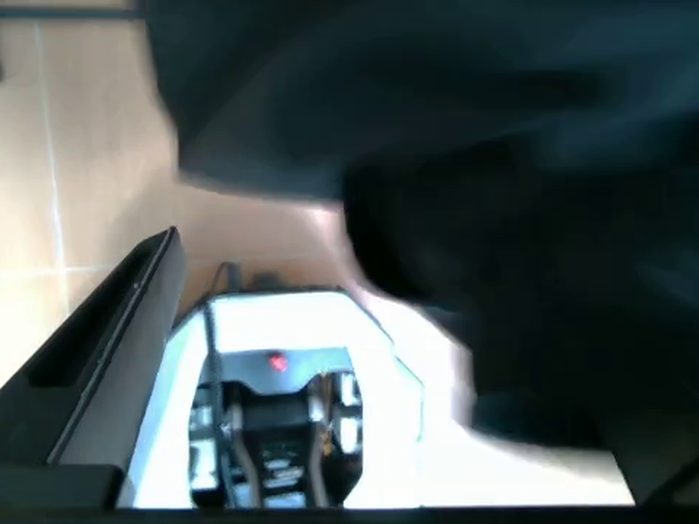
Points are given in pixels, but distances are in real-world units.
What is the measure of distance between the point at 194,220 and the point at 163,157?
144mm

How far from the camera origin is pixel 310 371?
87.2 centimetres

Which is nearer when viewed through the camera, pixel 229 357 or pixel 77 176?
pixel 229 357

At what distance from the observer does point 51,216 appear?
0.941m

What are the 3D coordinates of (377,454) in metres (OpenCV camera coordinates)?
(0.053, 0.364, 0.907)

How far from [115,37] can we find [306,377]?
2.529ft

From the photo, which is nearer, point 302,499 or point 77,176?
point 302,499

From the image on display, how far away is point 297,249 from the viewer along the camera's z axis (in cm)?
109.7

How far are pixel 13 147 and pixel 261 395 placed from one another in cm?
68.8

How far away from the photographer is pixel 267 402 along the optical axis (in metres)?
0.924

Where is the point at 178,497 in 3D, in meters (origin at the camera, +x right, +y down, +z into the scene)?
(-0.297, 0.409, 0.817)

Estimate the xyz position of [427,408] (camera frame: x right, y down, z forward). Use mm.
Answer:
(176, 330, 1093)

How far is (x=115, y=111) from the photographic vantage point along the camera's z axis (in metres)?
0.953

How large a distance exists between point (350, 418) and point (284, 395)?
0.146m

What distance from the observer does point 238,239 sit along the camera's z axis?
1.055 metres

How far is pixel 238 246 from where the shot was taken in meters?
1.057

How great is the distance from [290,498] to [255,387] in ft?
0.650

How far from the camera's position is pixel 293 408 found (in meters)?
0.933

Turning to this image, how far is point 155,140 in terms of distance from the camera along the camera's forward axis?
3.216 feet

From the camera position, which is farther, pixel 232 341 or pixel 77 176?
pixel 77 176

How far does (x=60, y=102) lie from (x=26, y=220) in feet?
0.804
